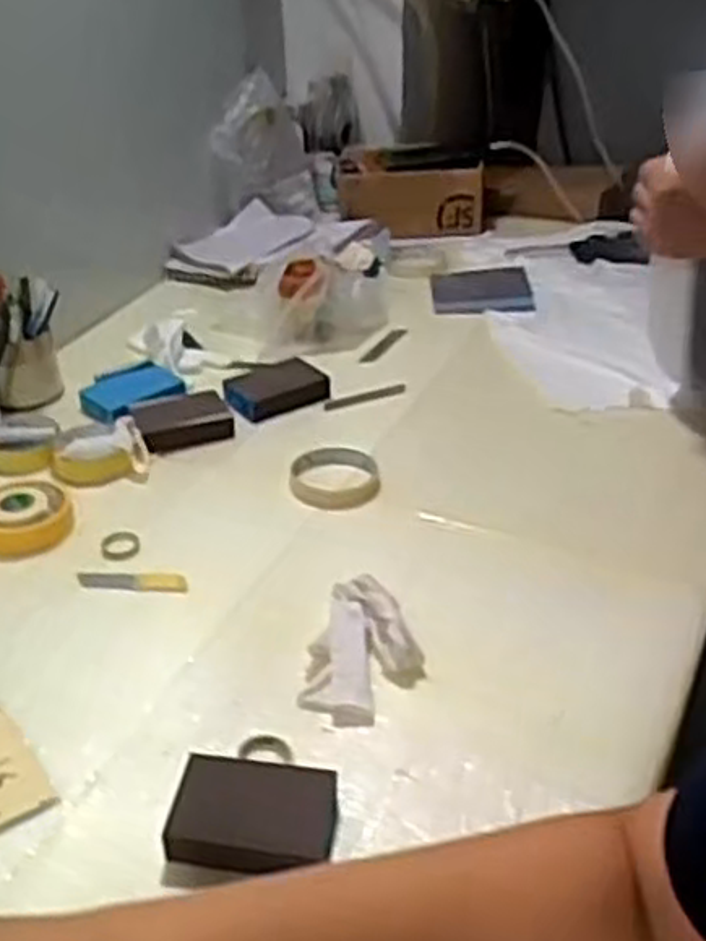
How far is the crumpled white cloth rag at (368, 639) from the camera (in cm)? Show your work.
Opposite edges: (361, 574), (361, 726)
Actual size parallel to the image plane ≈ 11.2 cm
Size in the image = 726 − 574 = 152 px
Focal length ≈ 1090 px
Distance from the camera = focal length × actual size / size in the image = 1090 × 11.2 / 152 = 80.3 cm
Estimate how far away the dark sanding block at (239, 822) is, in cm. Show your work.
Opposite edges: (166, 816), (338, 816)
Actual size parallel to the image plane ≈ 10.8 cm
Size in the image = 338 − 166 = 172 px
Distance from the camera = focal length × actual size / size in the image = 1090 × 10.8 / 172 = 68.4 cm
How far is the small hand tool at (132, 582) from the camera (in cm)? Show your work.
Opposite edges: (78, 582), (187, 583)
Actual size parallel to the image plane ≈ 9.1 cm
Size in the image = √((187 − 78)² + (583 − 582)²) = 109 px
Distance from the camera = focal length × actual size / size in the image = 1090 × 9.1 / 109 = 91.0 cm
